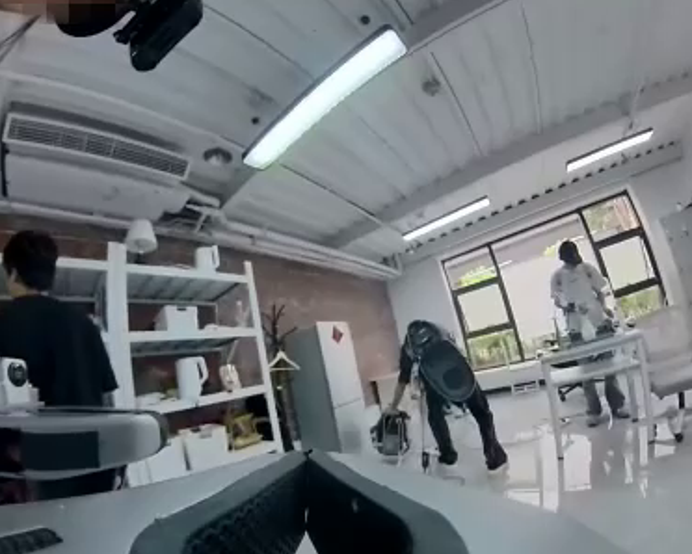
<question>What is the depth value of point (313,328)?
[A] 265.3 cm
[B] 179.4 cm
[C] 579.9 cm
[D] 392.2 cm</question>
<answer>A</answer>
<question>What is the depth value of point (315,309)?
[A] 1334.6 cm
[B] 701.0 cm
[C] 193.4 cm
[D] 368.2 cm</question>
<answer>D</answer>
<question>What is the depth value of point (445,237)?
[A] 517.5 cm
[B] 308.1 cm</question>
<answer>A</answer>
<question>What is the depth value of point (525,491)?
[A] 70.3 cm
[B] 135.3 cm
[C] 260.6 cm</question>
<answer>B</answer>
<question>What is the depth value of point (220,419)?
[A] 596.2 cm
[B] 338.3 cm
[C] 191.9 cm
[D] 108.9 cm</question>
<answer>C</answer>
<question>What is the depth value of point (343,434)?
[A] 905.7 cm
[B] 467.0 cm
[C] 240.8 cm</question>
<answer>C</answer>
